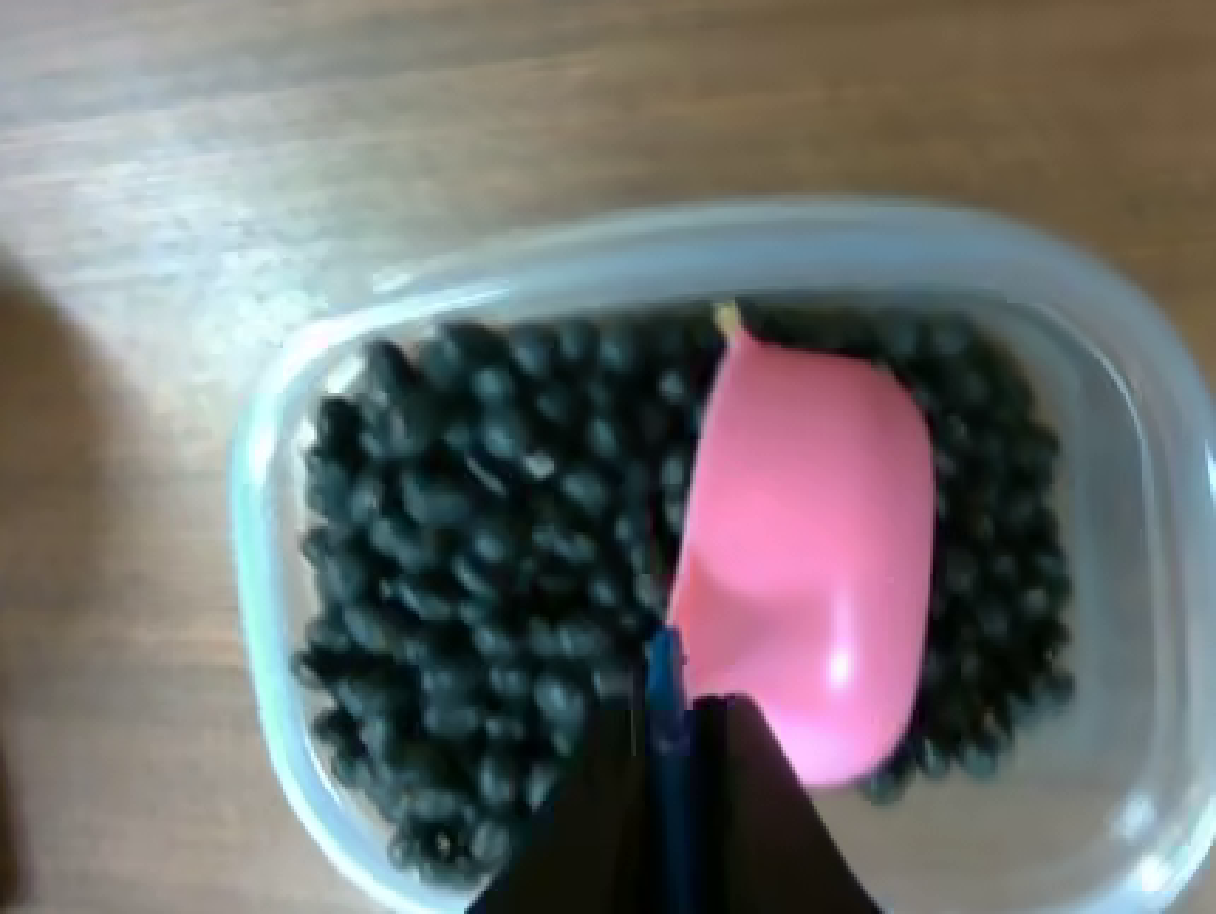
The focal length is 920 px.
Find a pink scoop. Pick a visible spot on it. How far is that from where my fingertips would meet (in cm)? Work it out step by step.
Where the fingertips would meet: pixel (678, 739), depth ≈ 9.5 cm
Pink scoop: pixel (798, 589), depth ≈ 13.3 cm
Forward = object depth - fingertip depth = 13.3 - 9.5 = 3.8 cm
Right of the fingertips ≈ 1.7 cm
Down from the fingertips ≈ -0.8 cm
Straight-line distance = sqrt(forward^2 + right^2 + down^2) = sqrt(3.8^2 + 1.7^2 + (-0.8)^2) = 4.2 cm
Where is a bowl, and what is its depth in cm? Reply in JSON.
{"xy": [962, 844], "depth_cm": 21.4}
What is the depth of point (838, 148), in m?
0.202
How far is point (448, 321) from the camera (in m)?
0.152
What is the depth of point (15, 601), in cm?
27.1
